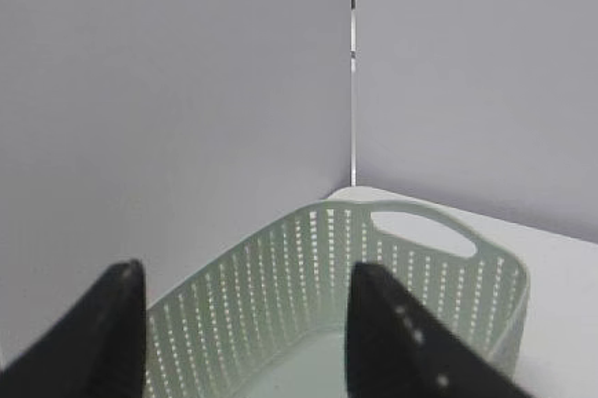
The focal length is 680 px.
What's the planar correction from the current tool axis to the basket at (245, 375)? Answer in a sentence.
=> The gripper should go 0.7 centimetres right and 25.5 centimetres down.
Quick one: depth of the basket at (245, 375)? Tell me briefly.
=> About 47.6 centimetres from the camera.
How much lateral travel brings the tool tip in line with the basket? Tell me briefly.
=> 0.7 centimetres right.
